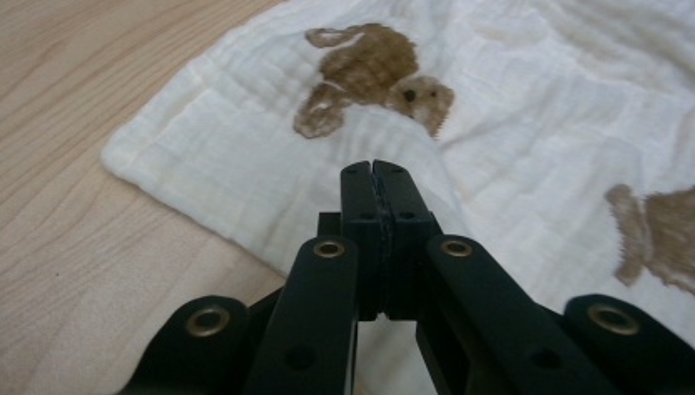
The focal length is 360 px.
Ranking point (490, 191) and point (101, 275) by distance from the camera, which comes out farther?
Point (490, 191).
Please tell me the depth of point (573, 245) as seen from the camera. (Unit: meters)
0.147m.
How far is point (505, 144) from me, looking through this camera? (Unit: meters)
0.161m.
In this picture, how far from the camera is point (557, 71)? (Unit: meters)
0.181m.
